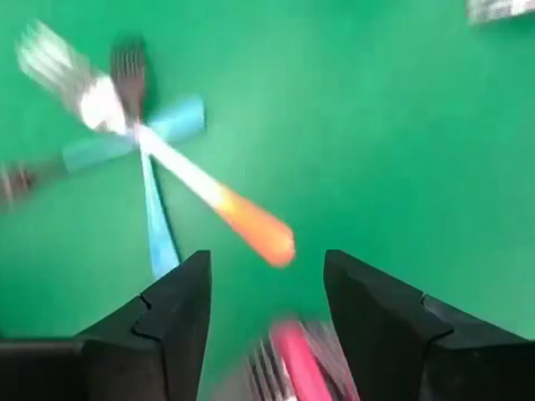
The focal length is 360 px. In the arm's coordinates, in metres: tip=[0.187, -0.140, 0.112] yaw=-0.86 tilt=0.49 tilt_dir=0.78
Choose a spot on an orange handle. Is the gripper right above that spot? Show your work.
Orange handle: at (262, 230)
Spot straight below the gripper: (259, 261)
Error right in the picture ≈ 0.002 m
Error up in the picture ≈ 0.019 m
Picture right, in the arm's axes = (cos(yaw), sin(yaw)) = (cos(-0.86), sin(-0.86)) = (0.652, -0.758)
Picture up, in the arm's axes = (-sin(yaw), cos(yaw)) = (0.758, 0.652)
Move = error right × picture right + error up × picture up = 0.002 × (0.652, -0.758) + 0.019 × (0.758, 0.652) = (0.016, 0.011) m
Goal = tip + move = (0.187, -0.140) + (0.016, 0.011) = (0.203, -0.129) m
Distance to move = √(0.016² + 0.011²) = 0.019 m
Lined up (within 0.02 m)? 0.019 < 0.02, so yes
